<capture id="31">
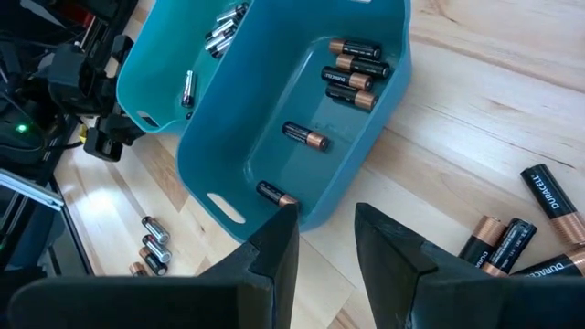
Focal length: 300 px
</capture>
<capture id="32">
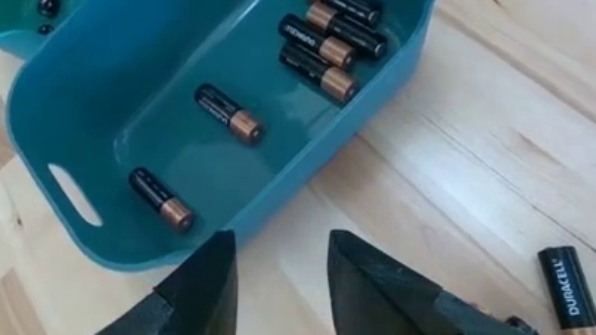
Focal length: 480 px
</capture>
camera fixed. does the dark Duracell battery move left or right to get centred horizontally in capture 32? Right.
